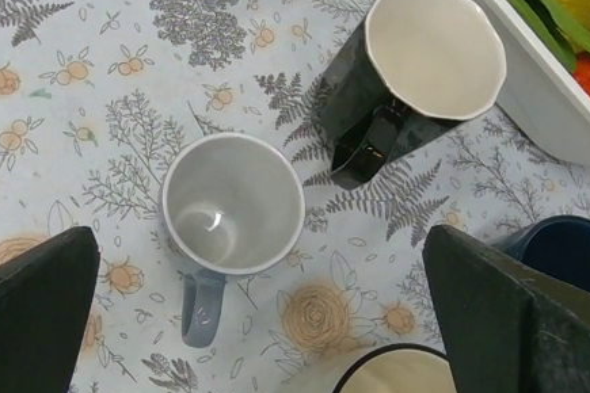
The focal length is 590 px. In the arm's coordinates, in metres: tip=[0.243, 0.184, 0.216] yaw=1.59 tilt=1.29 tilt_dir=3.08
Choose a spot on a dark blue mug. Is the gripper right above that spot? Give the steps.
Dark blue mug: at (567, 247)
Spot straight below the gripper: (163, 334)
Error right in the picture ≈ 0.227 m
Error up in the picture ≈ 0.049 m
Picture right, in the arm's axes = (cos(yaw), sin(yaw)) = (cos(1.59), sin(1.59)) = (-0.019, 1.000)
Picture up, in the arm's axes = (-sin(yaw), cos(yaw)) = (-1.000, -0.019)
Move = error right * picture right + error up * picture up = 0.227 * (-0.019, 1.000) + 0.049 * (-1.000, -0.019) = (-0.053, 0.226) m
Goal = tip + move = (0.243, 0.184) + (-0.053, 0.226) = (0.190, 0.410) m
Distance to move = sqrt((-0.053)^2 + 0.226^2) = 0.232 m
Lined up (within 0.02 m)? 0.232 >= 0.02, so no
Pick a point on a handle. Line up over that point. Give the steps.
Handle: at (204, 285)
Spot straight below the gripper: (163, 334)
Error right in the picture ≈ 0.010 m
Error up in the picture ≈ 0.015 m
Picture right, in the arm's axes = (cos(yaw), sin(yaw)) = (cos(1.59), sin(1.59)) = (-0.019, 1.000)
Picture up, in the arm's axes = (-sin(yaw), cos(yaw)) = (-1.000, -0.019)
Move = error right * picture right + error up * picture up = 0.010 * (-0.019, 1.000) + 0.015 * (-1.000, -0.019) = (-0.015, 0.010) m
Goal = tip + move = (0.243, 0.184) + (-0.015, 0.010) = (0.228, 0.194) m
Distance to move = sqrt((-0.015)^2 + 0.010^2) = 0.018 m
Lined up before the move (within 0.02 m)? 0.018 < 0.02, so yes
